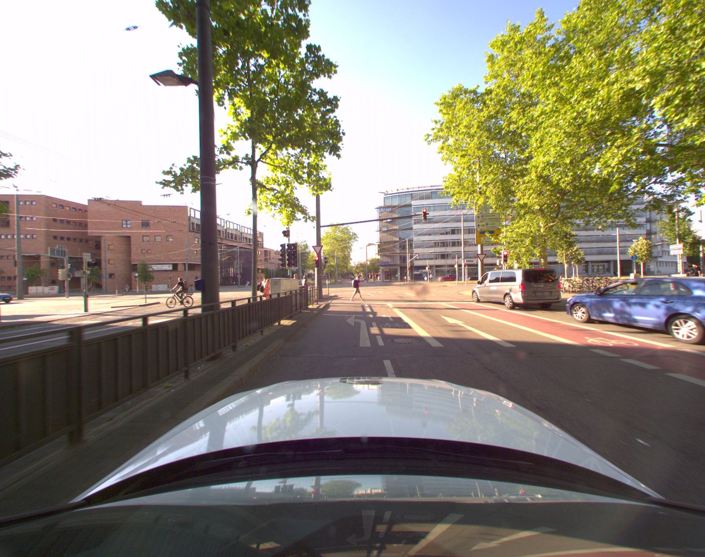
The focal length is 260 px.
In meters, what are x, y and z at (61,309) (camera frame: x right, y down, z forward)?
(-22.70, 2.43, 20.20)

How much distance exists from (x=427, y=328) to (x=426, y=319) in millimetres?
1645

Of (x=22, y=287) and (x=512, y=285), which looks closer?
(x=512, y=285)

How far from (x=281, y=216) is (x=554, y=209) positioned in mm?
19915

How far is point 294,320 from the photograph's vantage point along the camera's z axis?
883 cm

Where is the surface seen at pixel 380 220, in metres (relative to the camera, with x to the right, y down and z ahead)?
(1.67, -4.10, 19.38)

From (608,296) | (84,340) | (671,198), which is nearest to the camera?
(84,340)

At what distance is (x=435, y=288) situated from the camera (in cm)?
3256

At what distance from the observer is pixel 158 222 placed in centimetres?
6294

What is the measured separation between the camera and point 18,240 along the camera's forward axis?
56345mm

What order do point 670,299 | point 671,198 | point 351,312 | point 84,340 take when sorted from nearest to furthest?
point 84,340
point 670,299
point 351,312
point 671,198

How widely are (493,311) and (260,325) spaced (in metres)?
9.75

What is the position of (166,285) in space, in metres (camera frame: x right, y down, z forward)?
(-45.67, 1.99, 62.92)

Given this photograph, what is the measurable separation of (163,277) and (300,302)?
68.2 m

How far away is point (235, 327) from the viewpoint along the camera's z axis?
204 inches

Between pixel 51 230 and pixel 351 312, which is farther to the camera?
pixel 51 230

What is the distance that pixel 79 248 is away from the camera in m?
63.3

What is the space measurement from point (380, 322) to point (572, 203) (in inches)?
996

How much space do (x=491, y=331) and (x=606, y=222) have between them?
18627 millimetres

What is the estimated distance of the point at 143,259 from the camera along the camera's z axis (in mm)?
62289

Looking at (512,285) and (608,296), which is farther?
(512,285)

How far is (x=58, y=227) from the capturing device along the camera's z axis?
59.3 meters

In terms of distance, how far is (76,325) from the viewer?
2258 mm
